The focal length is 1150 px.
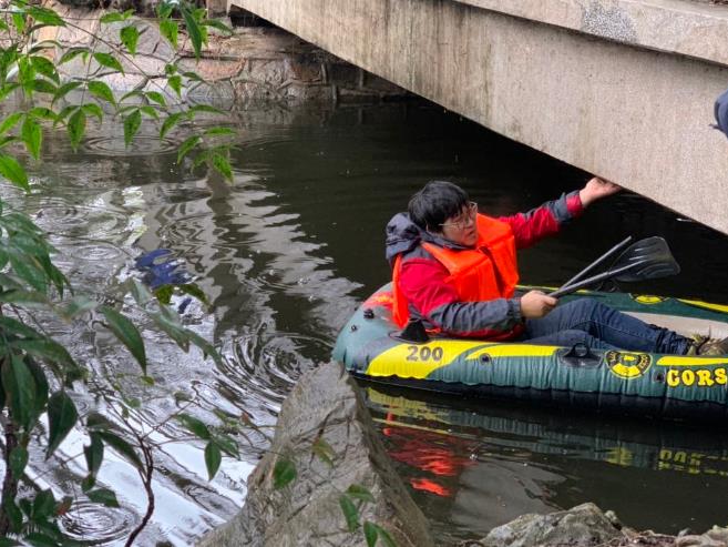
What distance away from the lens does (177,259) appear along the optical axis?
7725 mm

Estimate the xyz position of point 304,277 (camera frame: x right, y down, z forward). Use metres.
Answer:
(-0.39, 0.03, 7.46)

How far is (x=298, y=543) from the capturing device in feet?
10.2

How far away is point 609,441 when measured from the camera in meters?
5.26

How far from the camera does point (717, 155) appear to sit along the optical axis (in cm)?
518

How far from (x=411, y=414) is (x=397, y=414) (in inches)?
2.8

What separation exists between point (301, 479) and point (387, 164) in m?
7.57

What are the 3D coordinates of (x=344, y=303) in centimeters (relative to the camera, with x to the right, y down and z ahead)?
(-12, 18, 700)

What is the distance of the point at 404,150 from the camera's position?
448 inches

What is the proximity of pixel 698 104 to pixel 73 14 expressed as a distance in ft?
36.4

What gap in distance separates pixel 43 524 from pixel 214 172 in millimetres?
8604

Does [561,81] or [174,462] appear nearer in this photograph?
[174,462]

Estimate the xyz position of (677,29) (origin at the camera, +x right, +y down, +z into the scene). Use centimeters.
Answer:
(141, -110, 516)

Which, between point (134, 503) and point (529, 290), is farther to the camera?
point (529, 290)

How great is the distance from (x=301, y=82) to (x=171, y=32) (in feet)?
39.2

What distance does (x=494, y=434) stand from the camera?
5357 millimetres

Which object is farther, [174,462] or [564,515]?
[174,462]

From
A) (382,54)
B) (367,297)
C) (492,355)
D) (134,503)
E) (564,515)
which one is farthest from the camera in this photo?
(382,54)

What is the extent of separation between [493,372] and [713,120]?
60.9 inches

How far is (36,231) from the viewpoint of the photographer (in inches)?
81.9

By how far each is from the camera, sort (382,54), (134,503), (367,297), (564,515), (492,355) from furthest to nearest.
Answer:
(382,54) → (367,297) → (492,355) → (134,503) → (564,515)

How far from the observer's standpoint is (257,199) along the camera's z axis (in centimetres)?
938

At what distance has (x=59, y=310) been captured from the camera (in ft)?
5.63
